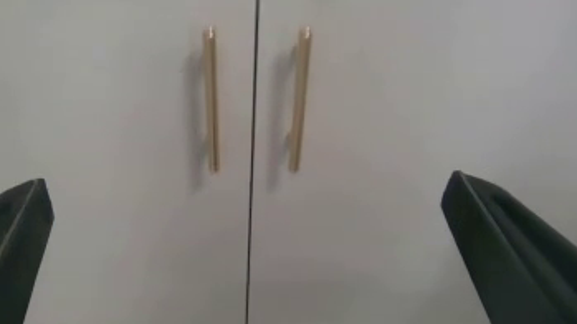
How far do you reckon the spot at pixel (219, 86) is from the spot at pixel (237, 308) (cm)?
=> approx. 33.2 centimeters
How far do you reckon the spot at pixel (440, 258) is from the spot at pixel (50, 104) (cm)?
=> approx. 47.7 centimeters
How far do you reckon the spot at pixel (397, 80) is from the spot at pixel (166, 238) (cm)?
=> approx. 30.2 centimeters
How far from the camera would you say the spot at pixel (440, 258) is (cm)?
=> approx. 67.4 centimeters
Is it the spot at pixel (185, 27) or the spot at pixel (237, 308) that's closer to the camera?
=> the spot at pixel (185, 27)
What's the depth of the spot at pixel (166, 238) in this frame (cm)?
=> approx. 60.8 centimeters
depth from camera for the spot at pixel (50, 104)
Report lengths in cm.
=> approx. 48.5 centimeters
